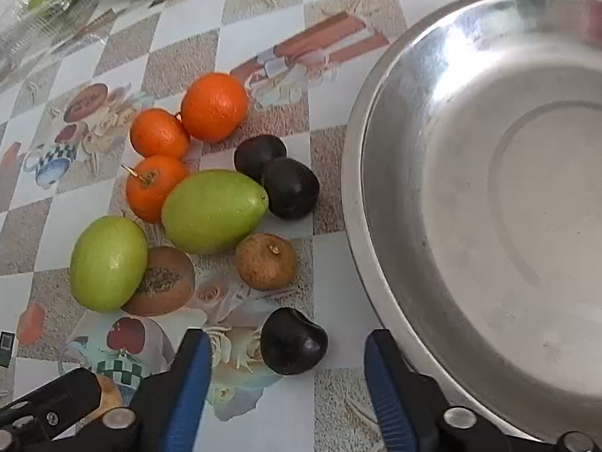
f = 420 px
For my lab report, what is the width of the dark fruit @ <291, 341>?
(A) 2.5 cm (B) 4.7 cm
(A) 2.5 cm
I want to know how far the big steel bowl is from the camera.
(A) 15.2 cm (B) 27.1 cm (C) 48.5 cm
(A) 15.2 cm
